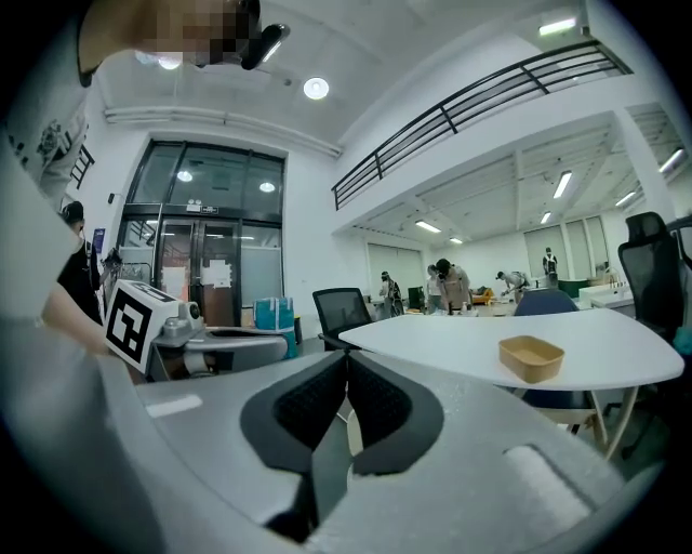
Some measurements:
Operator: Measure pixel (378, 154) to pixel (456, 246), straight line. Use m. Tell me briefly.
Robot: My estimate is 4.76 meters.
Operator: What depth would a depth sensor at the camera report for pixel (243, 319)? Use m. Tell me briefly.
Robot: Roughly 2.39 meters.
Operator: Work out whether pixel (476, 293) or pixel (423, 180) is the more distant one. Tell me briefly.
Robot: Pixel (476, 293) is the more distant one.
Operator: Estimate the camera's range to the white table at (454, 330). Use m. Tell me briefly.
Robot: Roughly 0.61 meters from the viewpoint.
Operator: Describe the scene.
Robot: A fisheye view shows a bright, white-walled indoor workspace with glass doors on the left and a railed upper level on the right. A white table stands in front of the gripper, with office chairs around it. Several people are standing or bending over in the background.
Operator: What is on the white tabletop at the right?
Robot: It is an open, empty tan container.
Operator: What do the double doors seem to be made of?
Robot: They seem to be made of glass panels in dark frames.
